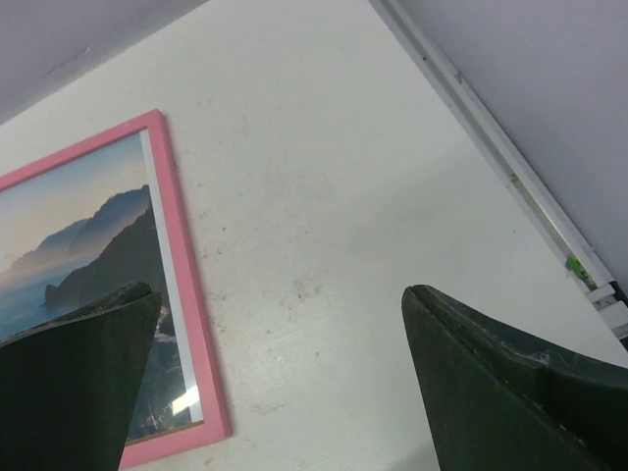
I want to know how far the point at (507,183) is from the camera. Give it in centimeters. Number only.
48.1
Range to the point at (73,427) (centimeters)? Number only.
8.6
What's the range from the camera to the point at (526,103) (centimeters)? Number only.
44.5
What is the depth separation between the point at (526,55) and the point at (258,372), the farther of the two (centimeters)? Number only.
6.2
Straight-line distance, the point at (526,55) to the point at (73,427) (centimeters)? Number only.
46.1
